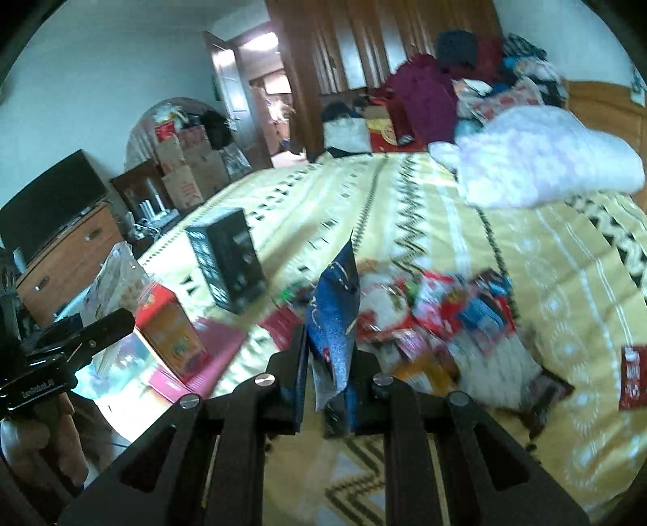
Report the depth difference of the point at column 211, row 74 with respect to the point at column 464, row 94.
90.3 centimeters

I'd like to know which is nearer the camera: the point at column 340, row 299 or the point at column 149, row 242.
the point at column 340, row 299

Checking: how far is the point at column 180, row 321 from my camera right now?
29.4 centimeters

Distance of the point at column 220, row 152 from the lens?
184.3 centimeters

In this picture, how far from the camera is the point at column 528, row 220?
46.2 centimeters

